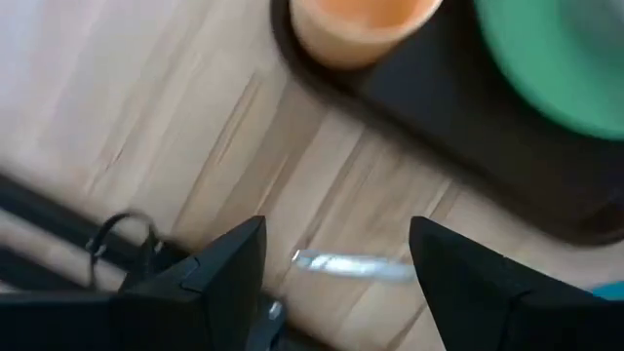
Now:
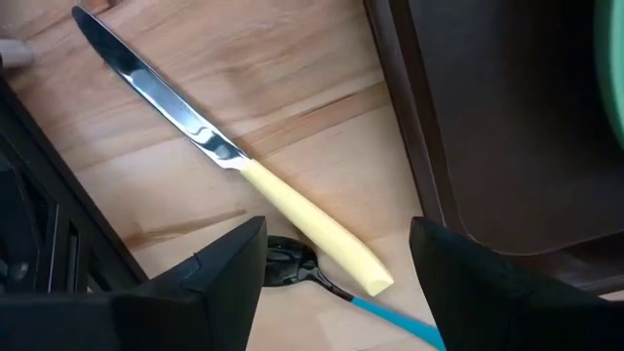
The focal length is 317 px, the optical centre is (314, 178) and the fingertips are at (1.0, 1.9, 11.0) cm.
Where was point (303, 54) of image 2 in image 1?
[406, 198]
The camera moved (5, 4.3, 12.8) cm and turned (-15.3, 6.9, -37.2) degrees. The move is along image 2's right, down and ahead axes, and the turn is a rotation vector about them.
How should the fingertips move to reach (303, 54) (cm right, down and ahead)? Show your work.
Match in image 1: (406, 198)
Lens distortion: small
Without the rotation = (406, 198) rotated by (15.3, -6.9, 37.2) degrees = (364, 158)
Disparity in y = 158 - 54 = 104 px
Pixels from centre = 158 - 178 = -20 px
Depth = (focal length · move down - pixels from centre · move ahead) / disparity = (317 · 4.3 - (-20) · 12.8) / 104 = (1363.1 - (-256)) / 104 = 1619.1 / 104 = 15.6 cm
Right of the camera = (x - centre x) · depth / focal length = (303 - 314) · 15.6 / 317 = -0.5 cm
Down from the camera = (y - centre y) · depth / focal length = (54 - 178) · 15.6 / 317 = -6.1 cm
From the fingertips = (right, down, depth) - fingertips = (-0.5, -6.1, 15.6) - (1.0, 1.9, 11.0) = (-1.5, -8.0, 4.6) cm
Would closing now pinch that exact spot? no
